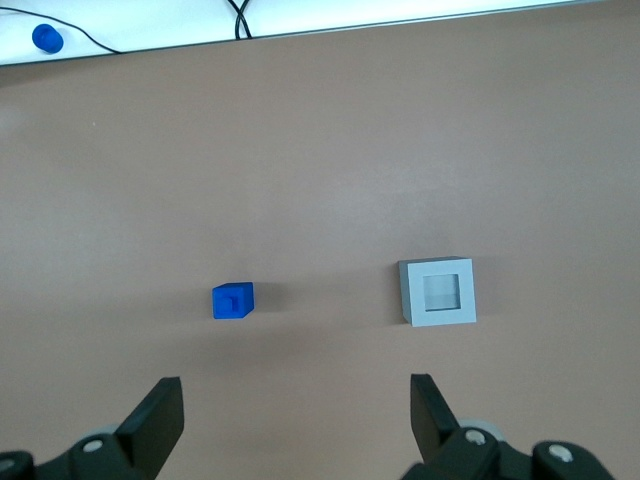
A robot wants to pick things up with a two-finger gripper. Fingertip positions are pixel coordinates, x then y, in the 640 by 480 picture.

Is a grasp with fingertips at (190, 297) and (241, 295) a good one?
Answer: No

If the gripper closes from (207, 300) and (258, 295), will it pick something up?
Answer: Yes

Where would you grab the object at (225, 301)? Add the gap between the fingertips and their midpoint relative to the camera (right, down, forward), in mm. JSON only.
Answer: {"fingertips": [[207, 306], [259, 294]], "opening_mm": 82, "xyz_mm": [-139, 91, 586]}

